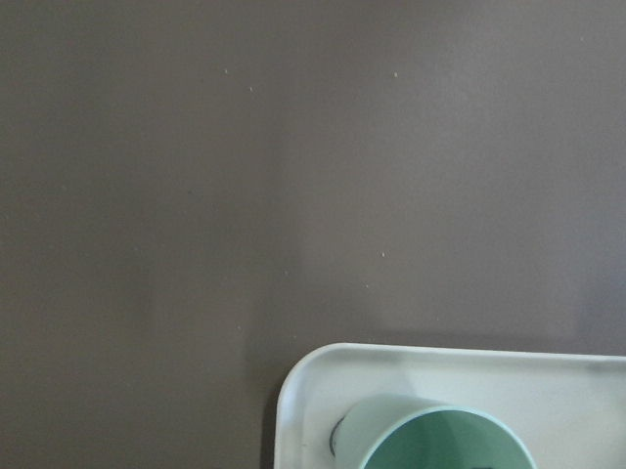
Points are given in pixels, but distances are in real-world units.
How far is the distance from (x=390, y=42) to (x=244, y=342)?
0.195 metres

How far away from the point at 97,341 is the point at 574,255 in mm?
272

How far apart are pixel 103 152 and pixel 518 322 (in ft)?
0.821

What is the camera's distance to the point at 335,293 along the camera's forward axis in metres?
0.250

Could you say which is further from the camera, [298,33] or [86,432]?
[298,33]

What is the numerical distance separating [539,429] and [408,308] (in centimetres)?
9.9

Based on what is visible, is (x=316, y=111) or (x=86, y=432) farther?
(x=316, y=111)

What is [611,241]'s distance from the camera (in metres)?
0.274

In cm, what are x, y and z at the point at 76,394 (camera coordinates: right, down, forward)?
(-11.9, 7.9, 22.9)

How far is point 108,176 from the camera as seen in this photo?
0.803 ft

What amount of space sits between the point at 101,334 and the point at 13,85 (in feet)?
0.470

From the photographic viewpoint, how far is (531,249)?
267mm

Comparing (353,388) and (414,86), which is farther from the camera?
(414,86)

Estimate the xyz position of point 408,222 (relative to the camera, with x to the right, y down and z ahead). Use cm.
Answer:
(5.4, -0.9, 26.1)

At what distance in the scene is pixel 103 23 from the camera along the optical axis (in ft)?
0.837

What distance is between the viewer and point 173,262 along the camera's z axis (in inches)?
9.55

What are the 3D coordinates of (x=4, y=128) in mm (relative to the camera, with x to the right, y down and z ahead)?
(-165, -58, 242)

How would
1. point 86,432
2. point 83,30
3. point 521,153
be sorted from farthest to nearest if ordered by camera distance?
point 521,153
point 83,30
point 86,432

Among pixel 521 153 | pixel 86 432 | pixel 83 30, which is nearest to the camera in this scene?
pixel 86 432

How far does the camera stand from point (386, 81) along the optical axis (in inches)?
10.67

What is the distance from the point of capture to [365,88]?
0.882 feet

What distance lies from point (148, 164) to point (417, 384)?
0.621 ft

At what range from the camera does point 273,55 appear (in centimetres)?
26.5
